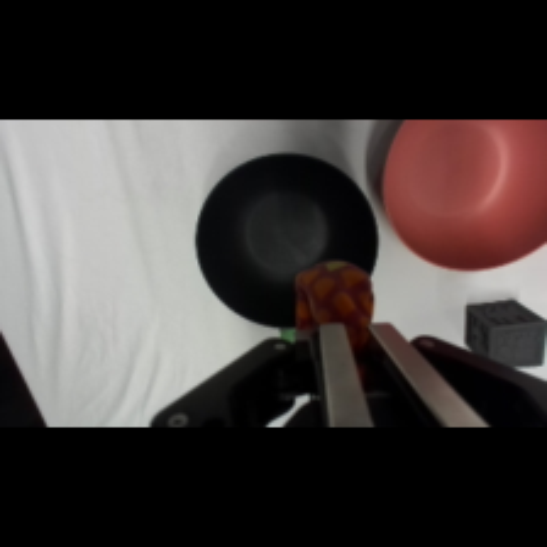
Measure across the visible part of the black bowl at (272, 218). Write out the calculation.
Real size ~ 16.9 cm
Edges: (211, 282), (355, 186)
Size in the image = sqrt((355 - 211)**2 + (282 - 186)**2) = 173 px
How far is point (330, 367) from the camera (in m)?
0.089
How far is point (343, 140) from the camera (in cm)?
30.3
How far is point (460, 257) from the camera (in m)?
0.294
